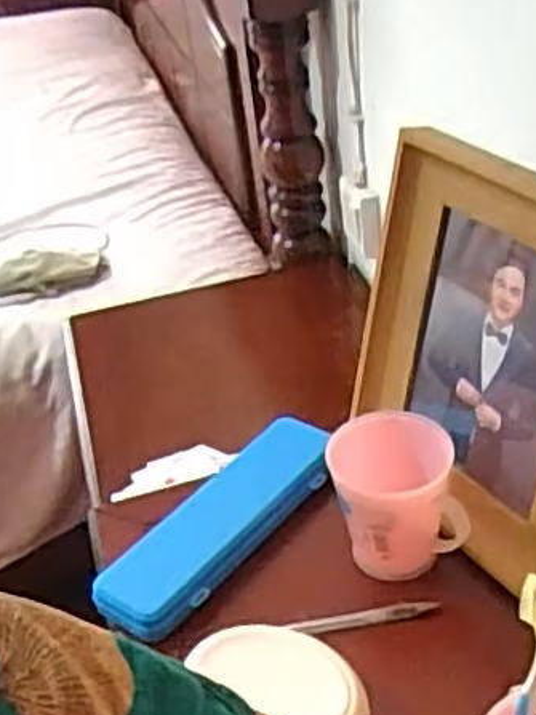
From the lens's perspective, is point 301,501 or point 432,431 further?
point 301,501

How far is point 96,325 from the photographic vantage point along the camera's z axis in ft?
4.48

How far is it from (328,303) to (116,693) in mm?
1039

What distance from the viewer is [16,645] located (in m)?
0.32

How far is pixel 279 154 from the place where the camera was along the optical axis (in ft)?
4.44

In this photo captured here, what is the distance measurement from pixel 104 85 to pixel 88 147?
0.19 metres

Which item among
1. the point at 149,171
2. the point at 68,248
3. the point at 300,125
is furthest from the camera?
the point at 149,171

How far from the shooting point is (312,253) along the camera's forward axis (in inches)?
56.18

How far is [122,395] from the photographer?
4.336 feet

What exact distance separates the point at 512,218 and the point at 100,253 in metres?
0.98

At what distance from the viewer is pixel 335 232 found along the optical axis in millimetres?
1395

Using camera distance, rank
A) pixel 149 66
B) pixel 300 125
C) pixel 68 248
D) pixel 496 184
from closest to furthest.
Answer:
pixel 496 184 → pixel 300 125 → pixel 68 248 → pixel 149 66

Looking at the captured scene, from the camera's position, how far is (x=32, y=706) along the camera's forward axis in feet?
0.99

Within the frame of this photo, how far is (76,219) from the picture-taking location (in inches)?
66.23

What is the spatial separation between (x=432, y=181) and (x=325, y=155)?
24.92 inches

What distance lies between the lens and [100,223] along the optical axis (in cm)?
167.8

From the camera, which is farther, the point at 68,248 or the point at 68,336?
the point at 68,248

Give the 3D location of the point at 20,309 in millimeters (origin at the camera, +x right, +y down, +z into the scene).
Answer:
(-356, -69, 1426)

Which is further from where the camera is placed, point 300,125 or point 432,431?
point 300,125

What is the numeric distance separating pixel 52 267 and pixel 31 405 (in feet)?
0.71

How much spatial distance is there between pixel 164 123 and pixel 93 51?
35.7 cm

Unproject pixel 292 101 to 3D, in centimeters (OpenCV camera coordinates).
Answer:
(3.3, -34.1, 128.9)

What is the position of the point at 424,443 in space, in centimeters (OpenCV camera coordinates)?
(11.8, 6.5, 71.7)
